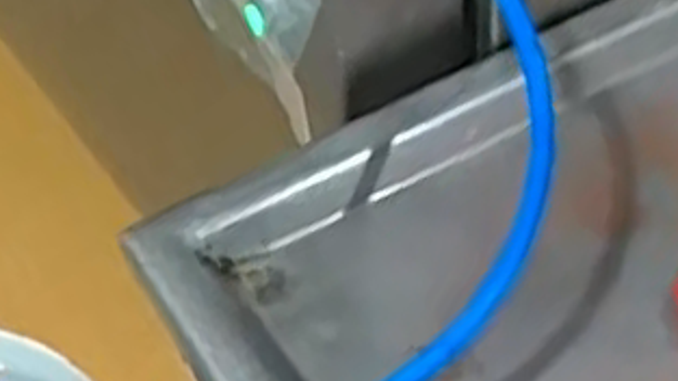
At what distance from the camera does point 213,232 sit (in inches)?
30.87

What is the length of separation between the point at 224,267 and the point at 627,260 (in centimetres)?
22.8

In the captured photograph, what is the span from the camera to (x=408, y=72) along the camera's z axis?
85.9 centimetres

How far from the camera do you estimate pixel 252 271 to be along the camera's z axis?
2.572 ft

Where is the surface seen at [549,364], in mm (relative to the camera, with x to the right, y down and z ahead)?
(112, 93, 732)

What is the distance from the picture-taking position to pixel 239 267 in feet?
2.58

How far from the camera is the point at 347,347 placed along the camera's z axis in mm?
729

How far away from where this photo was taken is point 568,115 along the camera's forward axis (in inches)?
33.41

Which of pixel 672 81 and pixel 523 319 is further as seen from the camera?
pixel 672 81

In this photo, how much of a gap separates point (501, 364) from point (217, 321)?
0.16 m

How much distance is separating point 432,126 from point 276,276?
14.0 centimetres

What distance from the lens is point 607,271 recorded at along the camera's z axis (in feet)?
2.48

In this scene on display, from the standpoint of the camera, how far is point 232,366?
721 mm

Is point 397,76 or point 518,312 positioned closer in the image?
point 518,312

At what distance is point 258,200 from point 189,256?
0.191ft

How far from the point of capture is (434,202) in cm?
82.2

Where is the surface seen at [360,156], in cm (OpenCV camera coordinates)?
(1.3, -2.0, 81.4)

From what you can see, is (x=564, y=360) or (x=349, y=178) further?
(x=349, y=178)

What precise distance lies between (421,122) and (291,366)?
0.590ft

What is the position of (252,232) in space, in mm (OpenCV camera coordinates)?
(-51, 25, 789)

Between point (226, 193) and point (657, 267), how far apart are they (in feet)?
0.82
